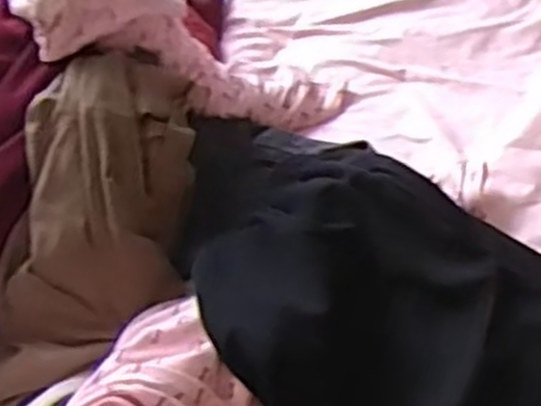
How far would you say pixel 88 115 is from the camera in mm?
771

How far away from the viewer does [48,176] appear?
0.762 metres

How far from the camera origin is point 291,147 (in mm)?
883

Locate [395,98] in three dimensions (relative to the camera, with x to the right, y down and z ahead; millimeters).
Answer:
(143, -119, 912)

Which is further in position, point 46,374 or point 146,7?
point 146,7

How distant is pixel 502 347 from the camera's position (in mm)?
626

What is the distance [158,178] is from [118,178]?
3.4cm

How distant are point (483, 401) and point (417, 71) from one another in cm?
44.5

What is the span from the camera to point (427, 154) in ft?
2.764

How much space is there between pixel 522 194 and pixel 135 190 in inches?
14.06

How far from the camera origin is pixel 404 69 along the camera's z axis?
93.7 cm

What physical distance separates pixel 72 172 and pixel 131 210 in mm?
59

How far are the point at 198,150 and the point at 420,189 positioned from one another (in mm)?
231

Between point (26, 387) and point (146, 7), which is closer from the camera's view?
point (26, 387)

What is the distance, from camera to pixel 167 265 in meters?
0.769

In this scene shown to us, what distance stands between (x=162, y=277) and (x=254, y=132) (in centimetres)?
19.7

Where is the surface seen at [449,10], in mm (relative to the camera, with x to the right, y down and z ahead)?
(222, -240, 987)

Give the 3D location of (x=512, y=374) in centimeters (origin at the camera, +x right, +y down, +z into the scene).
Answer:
(19.3, 13.8, 62.1)

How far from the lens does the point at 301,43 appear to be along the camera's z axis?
1022mm

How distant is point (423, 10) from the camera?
39.22 inches
